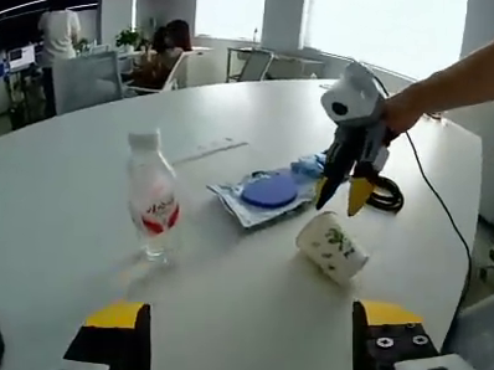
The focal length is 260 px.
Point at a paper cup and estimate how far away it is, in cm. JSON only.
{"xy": [323, 241], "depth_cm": 31.5}
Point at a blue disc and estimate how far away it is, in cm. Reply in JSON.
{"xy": [273, 191], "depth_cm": 46.6}
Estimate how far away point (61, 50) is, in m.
1.733
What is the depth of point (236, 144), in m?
0.638
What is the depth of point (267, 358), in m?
0.232
